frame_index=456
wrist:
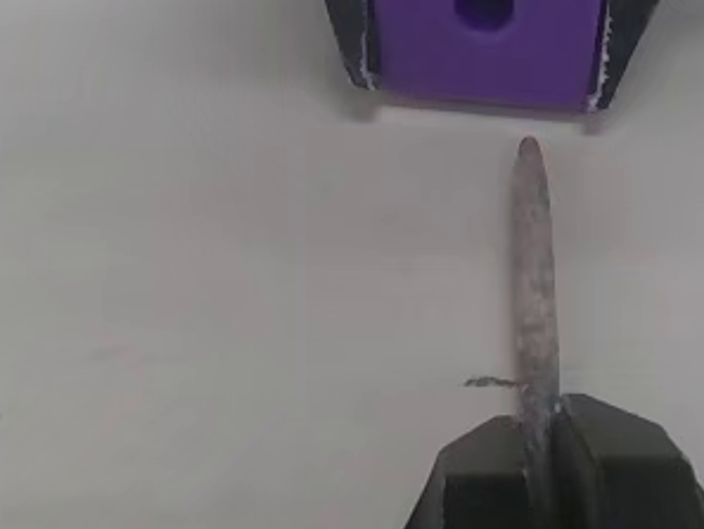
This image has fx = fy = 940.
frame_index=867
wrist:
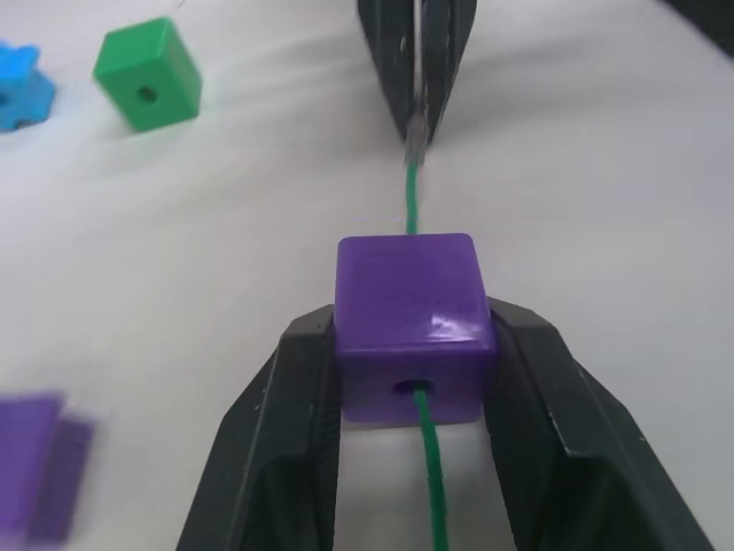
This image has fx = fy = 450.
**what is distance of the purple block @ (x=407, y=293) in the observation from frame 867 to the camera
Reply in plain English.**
The distance from the camera to the purple block @ (x=407, y=293) in the observation from frame 867 is 3.3 in.

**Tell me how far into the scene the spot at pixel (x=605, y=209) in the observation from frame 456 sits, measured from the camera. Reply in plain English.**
The camera sees the spot at pixel (x=605, y=209) in the observation from frame 456 at a depth of 4.8 in.

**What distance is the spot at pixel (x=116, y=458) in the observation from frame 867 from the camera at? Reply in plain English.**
The range from the camera to the spot at pixel (x=116, y=458) in the observation from frame 867 is 4.4 in.

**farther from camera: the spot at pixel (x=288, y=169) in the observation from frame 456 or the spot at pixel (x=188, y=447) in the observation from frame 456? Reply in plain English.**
Of the spot at pixel (x=288, y=169) in the observation from frame 456 and the spot at pixel (x=188, y=447) in the observation from frame 456, the one sitting further away is the spot at pixel (x=288, y=169) in the observation from frame 456.

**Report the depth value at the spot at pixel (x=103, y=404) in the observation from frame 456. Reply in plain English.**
The camera sees the spot at pixel (x=103, y=404) in the observation from frame 456 at a depth of 4.4 in.

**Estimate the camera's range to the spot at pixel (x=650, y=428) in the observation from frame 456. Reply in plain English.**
Along the camera's viewing axis, the spot at pixel (x=650, y=428) in the observation from frame 456 is 3.3 in out.

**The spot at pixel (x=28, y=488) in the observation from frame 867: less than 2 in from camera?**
no

